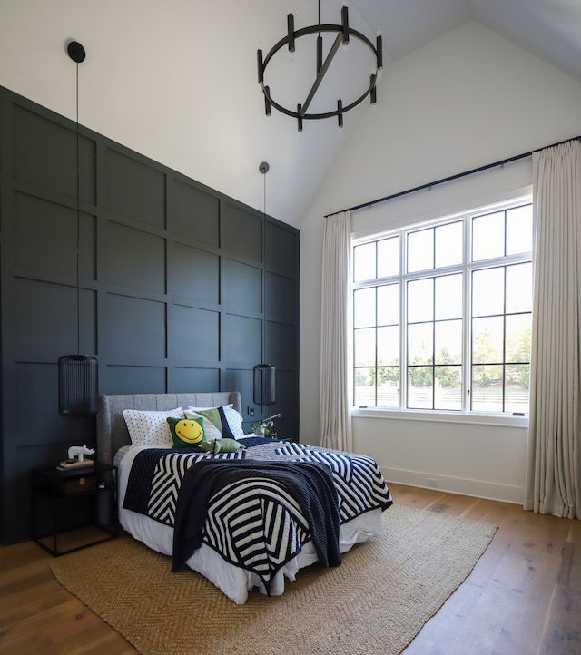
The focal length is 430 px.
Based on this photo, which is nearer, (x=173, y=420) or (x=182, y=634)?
(x=182, y=634)

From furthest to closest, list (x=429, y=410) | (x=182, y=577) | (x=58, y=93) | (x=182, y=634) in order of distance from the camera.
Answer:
(x=429, y=410) > (x=58, y=93) > (x=182, y=577) > (x=182, y=634)

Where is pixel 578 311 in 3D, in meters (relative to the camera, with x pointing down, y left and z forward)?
(-0.14, -2.46, 3.67)

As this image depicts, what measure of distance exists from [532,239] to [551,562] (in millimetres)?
2721

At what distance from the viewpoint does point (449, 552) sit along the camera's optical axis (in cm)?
294

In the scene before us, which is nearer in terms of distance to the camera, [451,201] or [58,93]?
[58,93]

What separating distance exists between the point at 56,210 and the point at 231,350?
221 centimetres

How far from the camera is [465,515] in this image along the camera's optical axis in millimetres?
3691

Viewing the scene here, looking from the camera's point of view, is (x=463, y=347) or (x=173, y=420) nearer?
(x=173, y=420)

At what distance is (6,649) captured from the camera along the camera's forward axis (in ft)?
6.27

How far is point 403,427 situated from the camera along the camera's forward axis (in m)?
4.83

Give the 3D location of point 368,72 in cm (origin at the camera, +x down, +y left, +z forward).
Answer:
(-300, -91, 504)

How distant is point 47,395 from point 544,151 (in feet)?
15.6

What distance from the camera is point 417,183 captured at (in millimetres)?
4855

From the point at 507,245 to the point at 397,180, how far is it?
1.47 m

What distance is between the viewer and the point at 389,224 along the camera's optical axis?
5059 mm

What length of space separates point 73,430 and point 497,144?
4.70 metres

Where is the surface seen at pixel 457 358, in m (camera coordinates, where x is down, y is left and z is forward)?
(0.33, -1.78, 4.59)

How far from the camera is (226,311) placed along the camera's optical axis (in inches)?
189

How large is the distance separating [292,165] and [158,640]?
471 cm

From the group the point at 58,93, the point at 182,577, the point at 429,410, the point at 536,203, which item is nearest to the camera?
the point at 182,577

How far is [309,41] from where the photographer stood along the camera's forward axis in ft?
13.9

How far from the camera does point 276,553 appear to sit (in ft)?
7.28
